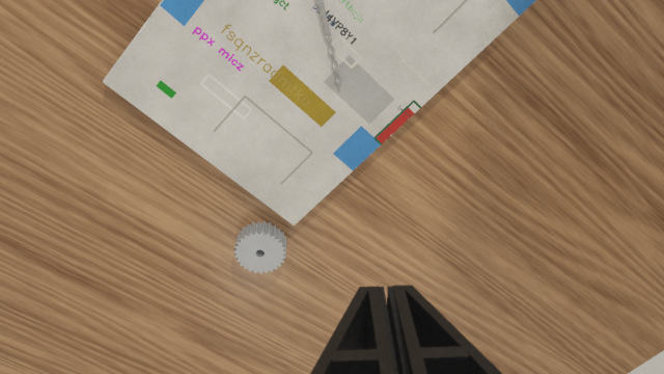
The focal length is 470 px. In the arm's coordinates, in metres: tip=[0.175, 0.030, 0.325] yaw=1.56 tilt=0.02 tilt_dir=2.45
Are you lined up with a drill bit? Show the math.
Drill bit: at (329, 38)
Going straight down, the gripper lands at: (337, 52)
Error right in the picture ~ -0.004 m
Error up in the picture ~ 0.009 m
Picture right, in the arm's axes = (cos(yaw), sin(yaw)) = (cos(1.56), sin(1.56)) = (0.011, 1.000)
Picture up, in the arm's axes = (-sin(yaw), cos(yaw)) = (-1.000, 0.011)
Move = error right * picture right + error up * picture up = -0.004 * (0.011, 1.000) + 0.009 * (-1.000, 0.011) = (-0.009, -0.004) m
New position = tip + move = (0.175, 0.030) + (-0.009, -0.004) = (0.166, 0.026) m
Length of the move = sqrt((-0.009)**2 + (-0.004)**2) = 0.010 m
Lined up (within 0.02 m)? 0.010 < 0.02, so yes
